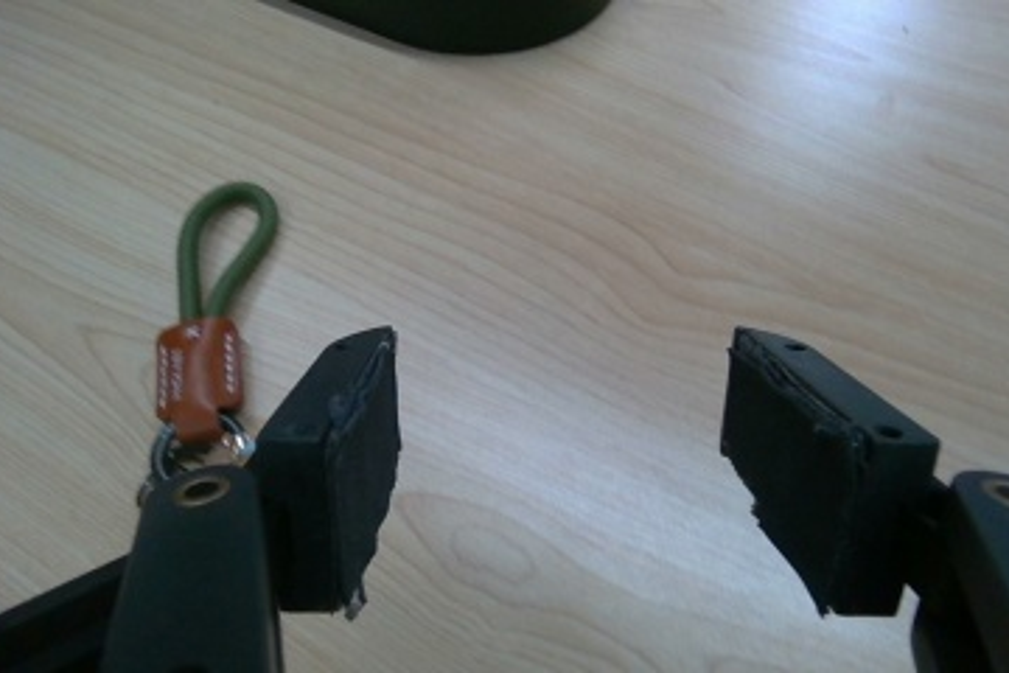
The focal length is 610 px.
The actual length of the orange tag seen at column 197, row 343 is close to four centimetres.
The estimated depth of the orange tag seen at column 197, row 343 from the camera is twenty centimetres.
